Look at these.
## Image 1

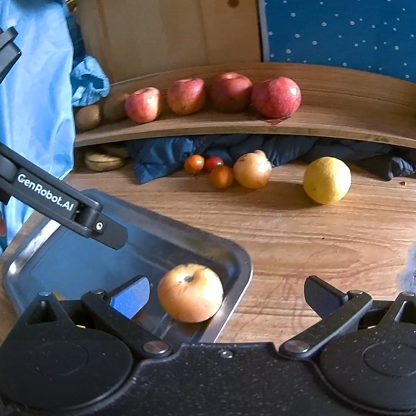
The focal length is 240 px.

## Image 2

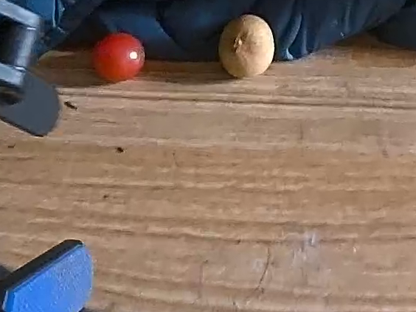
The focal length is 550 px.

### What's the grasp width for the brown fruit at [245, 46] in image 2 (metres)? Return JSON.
{"result_m": 0.027}

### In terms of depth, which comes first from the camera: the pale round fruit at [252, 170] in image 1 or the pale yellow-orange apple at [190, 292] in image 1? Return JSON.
{"result": "pale yellow-orange apple"}

